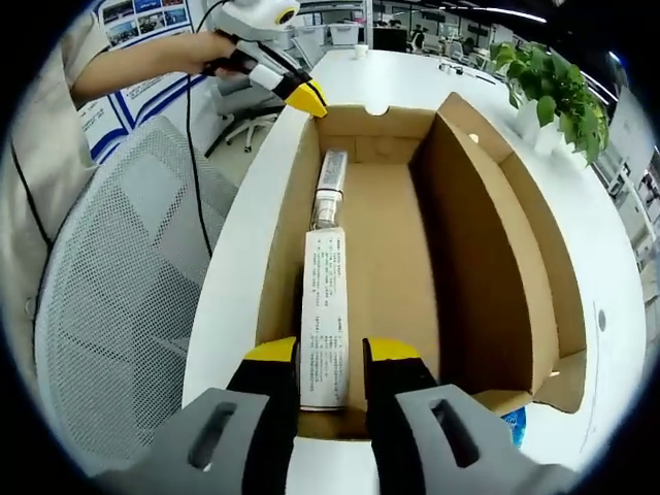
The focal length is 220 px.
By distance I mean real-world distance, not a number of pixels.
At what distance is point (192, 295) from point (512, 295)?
0.316 meters

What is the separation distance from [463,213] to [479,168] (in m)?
0.045

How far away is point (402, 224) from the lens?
0.227 m

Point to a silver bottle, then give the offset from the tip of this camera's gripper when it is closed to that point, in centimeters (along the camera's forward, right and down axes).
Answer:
[330,186], offset (9.6, -1.2, -11.6)

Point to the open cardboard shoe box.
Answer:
(381, 258)

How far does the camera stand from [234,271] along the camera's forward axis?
21.5 centimetres

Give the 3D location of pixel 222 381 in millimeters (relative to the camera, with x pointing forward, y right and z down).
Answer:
(154, -102, 128)

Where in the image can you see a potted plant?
(557, 99)

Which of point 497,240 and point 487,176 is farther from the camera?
point 487,176

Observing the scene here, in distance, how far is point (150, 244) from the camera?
182 millimetres

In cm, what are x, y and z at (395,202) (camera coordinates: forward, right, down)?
(24.4, 7.5, -4.8)

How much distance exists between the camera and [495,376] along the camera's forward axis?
0.093 metres

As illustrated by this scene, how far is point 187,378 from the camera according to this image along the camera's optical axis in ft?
0.500

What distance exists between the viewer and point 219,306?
195 mm

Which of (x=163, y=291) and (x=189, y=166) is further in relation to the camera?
(x=189, y=166)

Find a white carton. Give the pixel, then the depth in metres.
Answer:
[324, 309], 0.124 metres

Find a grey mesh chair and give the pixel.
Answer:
[125,309]

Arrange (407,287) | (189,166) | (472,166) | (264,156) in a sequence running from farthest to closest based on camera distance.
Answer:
1. (264,156)
2. (189,166)
3. (407,287)
4. (472,166)

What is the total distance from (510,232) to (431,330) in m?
0.106

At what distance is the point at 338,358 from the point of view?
0.108 metres

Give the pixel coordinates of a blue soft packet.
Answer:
(514, 425)

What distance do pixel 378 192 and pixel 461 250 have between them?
123 millimetres

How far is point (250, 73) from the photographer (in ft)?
0.517
